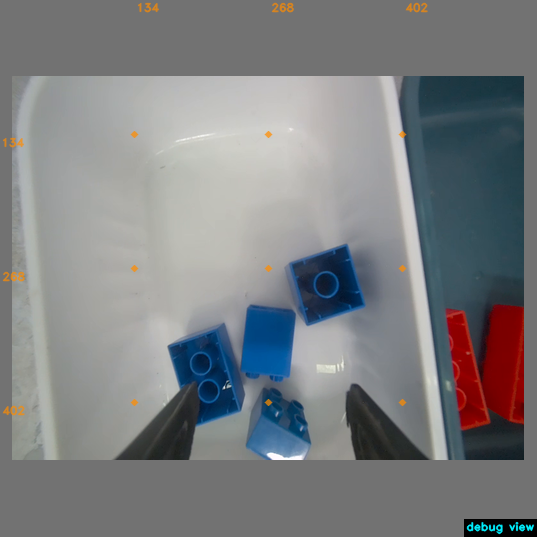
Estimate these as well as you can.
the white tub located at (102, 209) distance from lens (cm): 13
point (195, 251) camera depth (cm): 15
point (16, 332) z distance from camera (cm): 16
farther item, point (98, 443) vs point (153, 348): point (153, 348)
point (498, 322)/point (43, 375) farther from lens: point (498, 322)
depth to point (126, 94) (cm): 12
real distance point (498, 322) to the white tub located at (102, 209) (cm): 26
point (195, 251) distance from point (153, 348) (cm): 7
